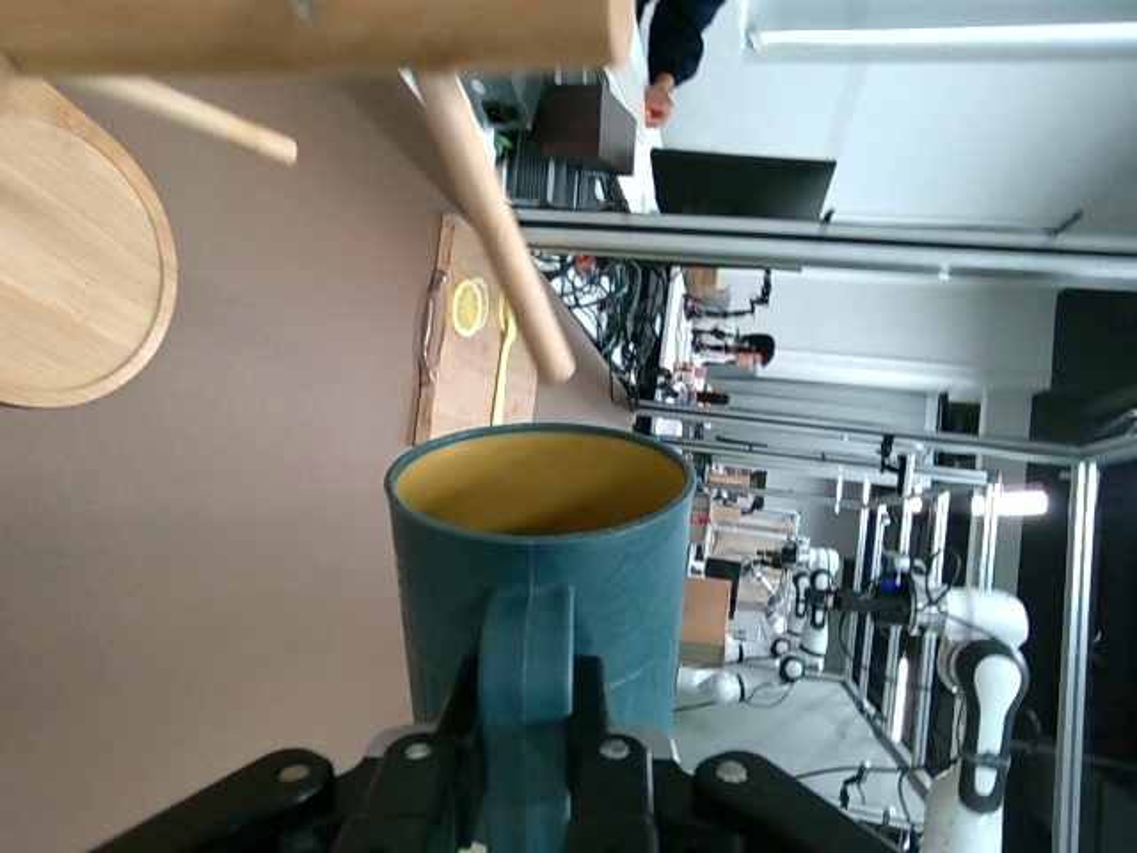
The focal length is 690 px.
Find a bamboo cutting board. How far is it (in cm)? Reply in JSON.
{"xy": [89, 265], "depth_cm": 33.0}
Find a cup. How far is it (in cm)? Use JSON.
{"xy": [571, 505], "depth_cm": 19.8}
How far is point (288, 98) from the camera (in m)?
0.460
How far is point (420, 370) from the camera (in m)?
0.684
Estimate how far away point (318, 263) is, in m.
0.511
